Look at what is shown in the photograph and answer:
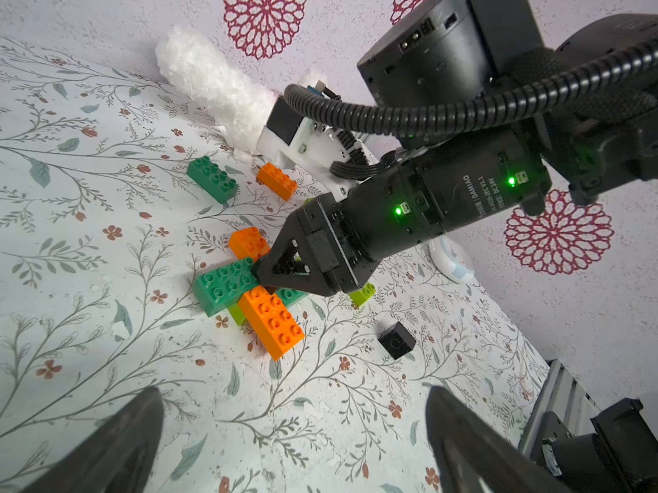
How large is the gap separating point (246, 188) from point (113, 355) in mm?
268

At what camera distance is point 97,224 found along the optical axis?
24.3 cm

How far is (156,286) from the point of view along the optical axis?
0.241 m

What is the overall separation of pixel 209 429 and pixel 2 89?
410 mm

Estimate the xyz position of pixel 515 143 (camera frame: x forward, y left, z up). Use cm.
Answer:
(14.9, -9.2, 4.8)

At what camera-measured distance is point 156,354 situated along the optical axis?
211 mm

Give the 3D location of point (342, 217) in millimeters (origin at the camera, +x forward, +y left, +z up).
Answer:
(201, -8, 20)

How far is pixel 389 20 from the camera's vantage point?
0.667 metres

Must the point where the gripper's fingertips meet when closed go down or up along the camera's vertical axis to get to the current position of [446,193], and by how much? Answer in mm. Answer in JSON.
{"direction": "up", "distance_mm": 78}

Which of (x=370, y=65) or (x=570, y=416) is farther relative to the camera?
(x=570, y=416)

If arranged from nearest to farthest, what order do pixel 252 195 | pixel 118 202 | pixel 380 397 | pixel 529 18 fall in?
pixel 529 18, pixel 118 202, pixel 380 397, pixel 252 195

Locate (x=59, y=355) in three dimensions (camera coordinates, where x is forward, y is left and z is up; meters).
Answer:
(0.174, 0.190, -0.072)

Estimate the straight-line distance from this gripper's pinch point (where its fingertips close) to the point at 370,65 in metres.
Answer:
0.142

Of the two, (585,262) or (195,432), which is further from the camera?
(585,262)

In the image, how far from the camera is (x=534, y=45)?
0.130 meters

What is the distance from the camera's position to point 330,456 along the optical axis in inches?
9.75

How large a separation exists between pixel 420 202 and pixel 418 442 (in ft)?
0.864

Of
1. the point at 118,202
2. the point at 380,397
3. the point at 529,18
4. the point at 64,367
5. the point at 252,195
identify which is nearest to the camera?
the point at 529,18

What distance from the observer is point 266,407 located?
238 millimetres

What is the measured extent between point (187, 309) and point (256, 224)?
0.502ft

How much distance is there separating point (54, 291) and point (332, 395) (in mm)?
258

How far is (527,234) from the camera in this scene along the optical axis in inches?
27.35

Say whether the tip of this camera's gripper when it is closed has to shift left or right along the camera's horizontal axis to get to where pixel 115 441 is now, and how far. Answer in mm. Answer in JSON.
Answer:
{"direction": "left", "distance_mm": 44}

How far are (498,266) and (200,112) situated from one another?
751 millimetres

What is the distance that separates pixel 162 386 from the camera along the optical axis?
20.1 cm

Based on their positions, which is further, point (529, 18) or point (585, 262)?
point (585, 262)

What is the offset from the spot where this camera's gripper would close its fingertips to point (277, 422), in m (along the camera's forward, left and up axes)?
(0.142, 0.035, -0.094)
